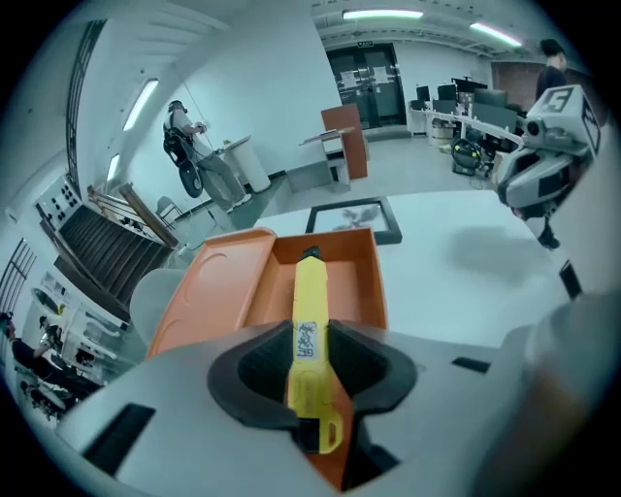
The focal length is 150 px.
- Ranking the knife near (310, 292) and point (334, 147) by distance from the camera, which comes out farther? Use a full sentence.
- Between the knife near (310, 292) and point (334, 147), the object deeper in the scene is point (334, 147).
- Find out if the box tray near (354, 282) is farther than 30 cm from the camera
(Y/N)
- N.
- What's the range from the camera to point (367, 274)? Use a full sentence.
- Point (367, 274) is at a depth of 17.9 cm.
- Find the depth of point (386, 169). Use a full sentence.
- From the lens, point (386, 169) is about 198.4 cm away.
